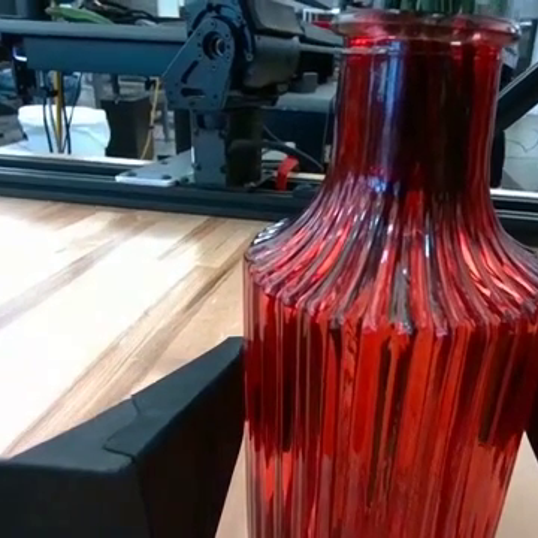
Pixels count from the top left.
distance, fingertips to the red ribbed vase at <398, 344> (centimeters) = 4.1
